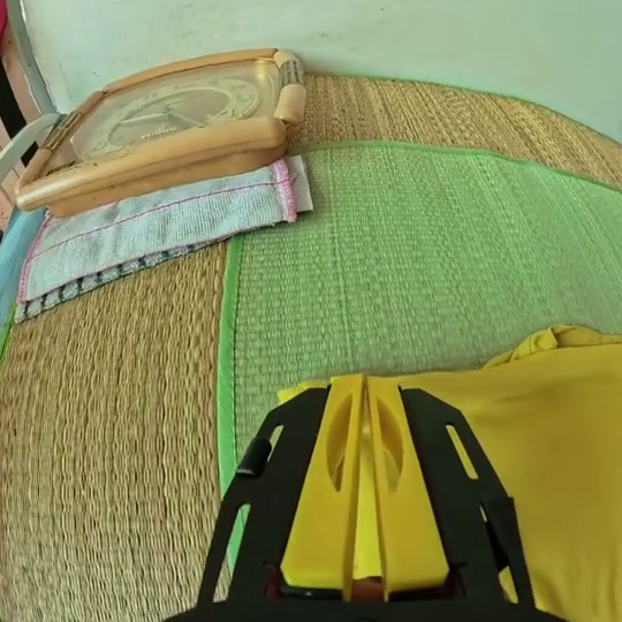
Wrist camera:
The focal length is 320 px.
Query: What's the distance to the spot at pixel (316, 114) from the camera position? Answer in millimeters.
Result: 532 millimeters
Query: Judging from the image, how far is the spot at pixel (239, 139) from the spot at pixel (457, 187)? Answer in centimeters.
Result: 29.9 centimeters
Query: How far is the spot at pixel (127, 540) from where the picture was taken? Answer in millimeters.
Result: 208 millimeters
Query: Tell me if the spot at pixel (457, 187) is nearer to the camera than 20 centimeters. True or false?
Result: false
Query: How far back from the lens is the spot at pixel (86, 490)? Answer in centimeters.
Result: 23.2 centimeters
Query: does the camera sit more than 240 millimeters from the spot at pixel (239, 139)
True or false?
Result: true
